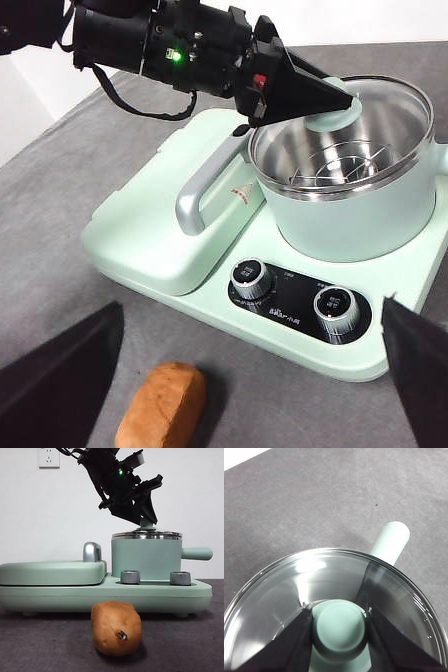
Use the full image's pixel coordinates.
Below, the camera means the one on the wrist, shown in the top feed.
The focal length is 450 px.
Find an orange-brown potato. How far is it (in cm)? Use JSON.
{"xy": [162, 404], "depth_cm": 36.4}
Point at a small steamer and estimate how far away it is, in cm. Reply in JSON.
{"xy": [354, 219], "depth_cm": 35.6}
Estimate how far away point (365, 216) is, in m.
0.354
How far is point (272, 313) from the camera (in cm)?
38.1
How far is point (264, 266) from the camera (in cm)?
39.6
